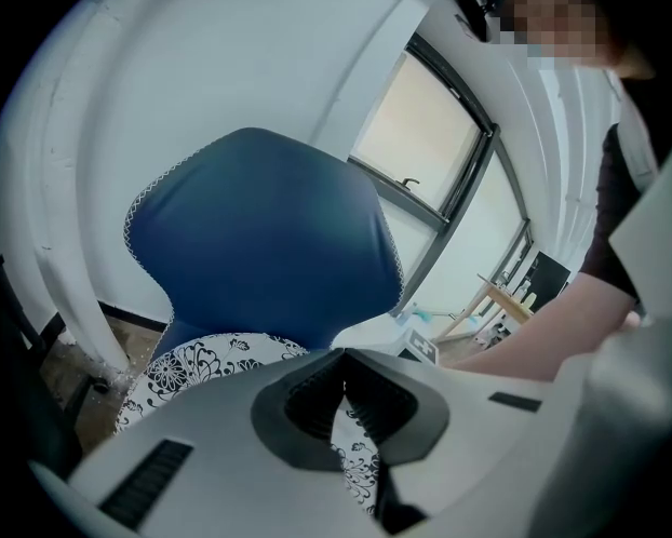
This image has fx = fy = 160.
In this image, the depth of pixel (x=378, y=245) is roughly 29cm.
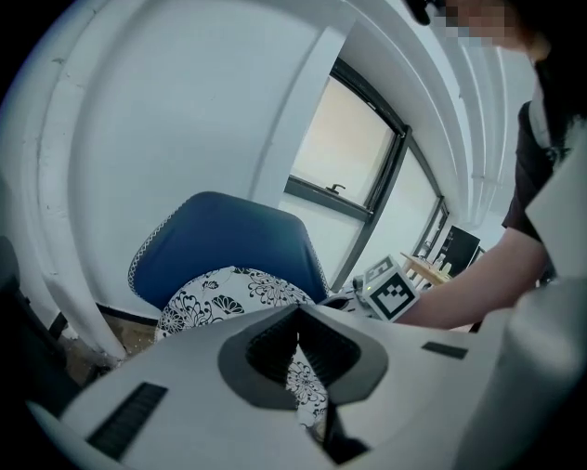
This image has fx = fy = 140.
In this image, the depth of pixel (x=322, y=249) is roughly 113cm.
